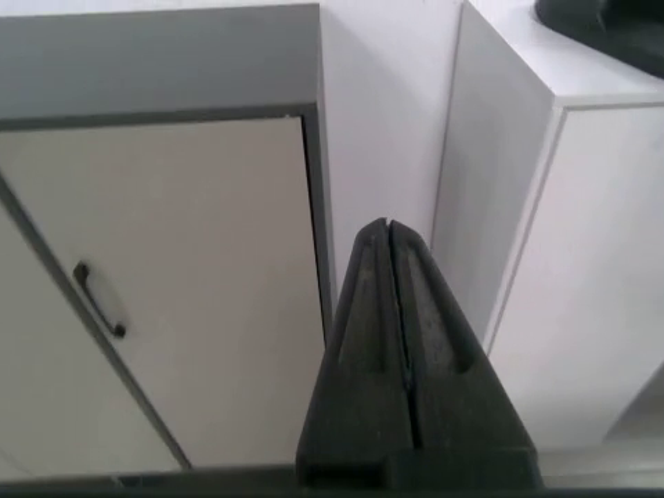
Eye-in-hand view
### Give the depth of point x=80, y=237 relative to the camera. Roughly is fine.
About 38 cm.

### Estimate the distance that separates point x=80, y=237 and point x=299, y=36. Roughly is fine.
Estimated: 26 cm.

### Of point x=151, y=390 and point x=165, y=87, which sits deeper in the scene?
I think point x=151, y=390.

### Point x=394, y=89 — depth? Roughly is fine.
About 56 cm.

